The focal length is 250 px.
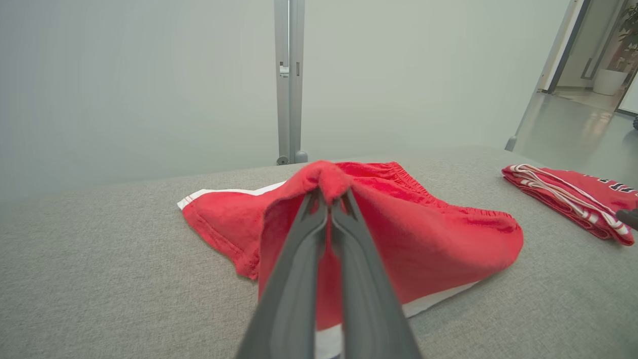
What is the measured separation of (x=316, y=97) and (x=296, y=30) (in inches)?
5.90

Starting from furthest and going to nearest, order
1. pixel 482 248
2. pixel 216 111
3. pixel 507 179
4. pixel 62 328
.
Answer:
pixel 216 111 → pixel 507 179 → pixel 482 248 → pixel 62 328

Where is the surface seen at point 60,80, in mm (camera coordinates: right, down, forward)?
(-449, -171, 405)

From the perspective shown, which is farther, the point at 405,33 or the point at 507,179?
the point at 405,33

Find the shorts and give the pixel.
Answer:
(443, 238)

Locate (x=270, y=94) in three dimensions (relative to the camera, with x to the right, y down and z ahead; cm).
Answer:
(-10.5, -18.7, 54.2)

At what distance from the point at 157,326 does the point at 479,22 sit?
913 millimetres

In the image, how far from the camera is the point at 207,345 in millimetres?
175

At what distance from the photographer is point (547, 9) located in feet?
2.388

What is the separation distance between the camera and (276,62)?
511 mm

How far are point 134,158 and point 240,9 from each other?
1.196 feet

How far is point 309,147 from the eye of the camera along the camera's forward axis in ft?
2.158

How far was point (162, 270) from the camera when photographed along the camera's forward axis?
0.727ft

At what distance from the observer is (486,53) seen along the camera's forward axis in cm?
72.0

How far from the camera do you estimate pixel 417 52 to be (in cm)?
63.2

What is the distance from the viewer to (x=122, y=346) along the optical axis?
0.555 ft

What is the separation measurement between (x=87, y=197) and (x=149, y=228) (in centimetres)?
11.8

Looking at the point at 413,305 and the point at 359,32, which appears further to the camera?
the point at 359,32
